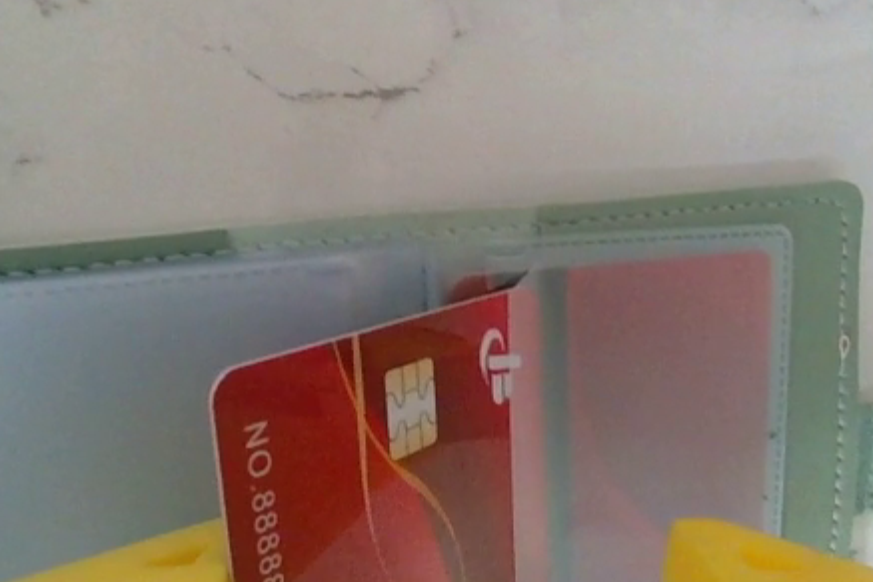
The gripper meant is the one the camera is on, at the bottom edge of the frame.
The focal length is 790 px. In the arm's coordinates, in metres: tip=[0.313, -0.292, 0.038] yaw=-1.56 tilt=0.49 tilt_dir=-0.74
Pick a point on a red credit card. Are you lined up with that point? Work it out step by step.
Red credit card: pixel (370, 581)
Spot straight below the gripper: (472, 558)
Offset right in the image ~ -0.014 m
Offset up in the image ~ 0.002 m
Image right, in the arm's axes = (cos(yaw), sin(yaw)) = (cos(-1.56), sin(-1.56)) = (0.011, -1.000)
Image up, in the arm's axes = (-sin(yaw), cos(yaw)) = (1.000, 0.011)
Move = offset right * image right + offset up * image up = -0.014 * (0.011, -1.000) + 0.002 * (1.000, 0.011) = (0.002, 0.014) m
Goal = tip + move = (0.313, -0.292) + (0.002, 0.014) = (0.315, -0.278) m
Distance to move = sqrt(0.002**2 + 0.014**2) = 0.014 m
Lined up (within 0.02 m)? 0.014 < 0.02, so yes
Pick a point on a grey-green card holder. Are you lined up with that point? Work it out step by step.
Grey-green card holder: pixel (668, 207)
Spot straight below the gripper: (472, 558)
Offset right in the image ~ 0.041 m
Offset up in the image ~ 0.042 m
Image right, in the arm's axes = (cos(yaw), sin(yaw)) = (cos(-1.56), sin(-1.56)) = (0.011, -1.000)
Image up, in the arm's axes = (-sin(yaw), cos(yaw)) = (1.000, 0.011)
Move = offset right * image right + offset up * image up = 0.041 * (0.011, -1.000) + 0.042 * (1.000, 0.011) = (0.042, -0.041) m
Goal = tip + move = (0.313, -0.292) + (0.042, -0.041) = (0.355, -0.333) m
Distance to move = sqrt(0.042**2 + (-0.041)**2) = 0.059 m
Lined up (within 0.02 m)? 0.059 >= 0.02, so no
